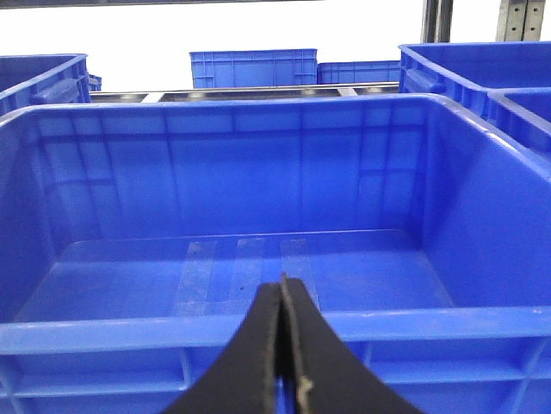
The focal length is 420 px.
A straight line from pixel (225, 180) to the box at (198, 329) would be 297 mm long.
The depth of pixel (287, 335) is 90 mm.
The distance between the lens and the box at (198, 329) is 157 mm.
